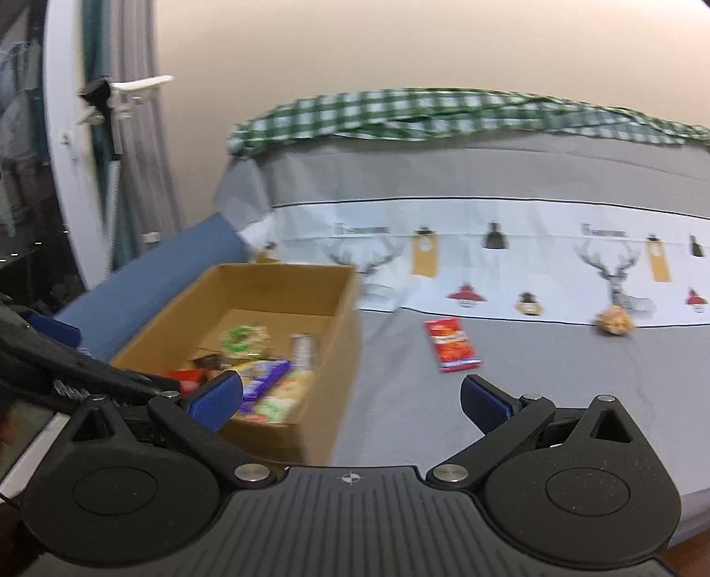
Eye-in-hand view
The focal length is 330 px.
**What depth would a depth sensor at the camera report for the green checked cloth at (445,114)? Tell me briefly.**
I'd say 0.707 m.

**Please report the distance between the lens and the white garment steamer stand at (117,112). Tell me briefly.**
Close to 0.671 m.

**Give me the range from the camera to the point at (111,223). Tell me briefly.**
Close to 0.762 m.

